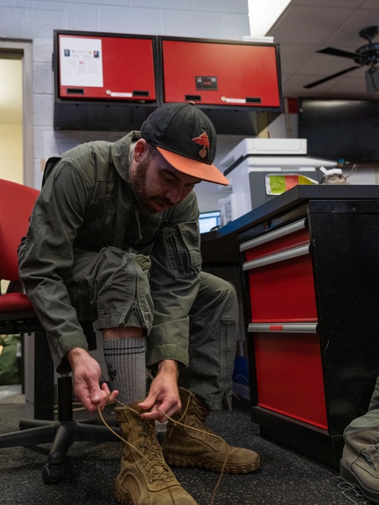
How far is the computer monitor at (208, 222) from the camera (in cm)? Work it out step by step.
Edges: (209, 211), (209, 231)
Actual size ≈ 9.8 cm
Apparent size = 231 - 211 = 20 px
Focal length ≈ 490 px
Distance from the camera = focal length * actual size / apparent size = 490 * 9.8 / 20 = 240.1 cm
